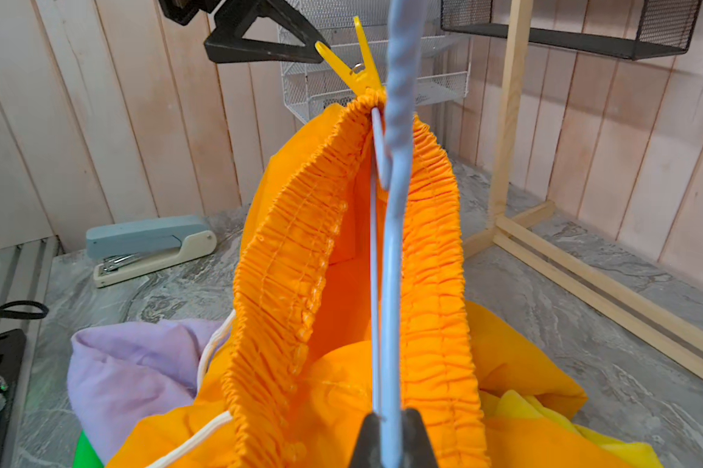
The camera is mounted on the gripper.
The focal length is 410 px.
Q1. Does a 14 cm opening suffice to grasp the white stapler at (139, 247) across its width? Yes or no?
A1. Yes

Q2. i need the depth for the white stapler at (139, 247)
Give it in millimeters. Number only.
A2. 532

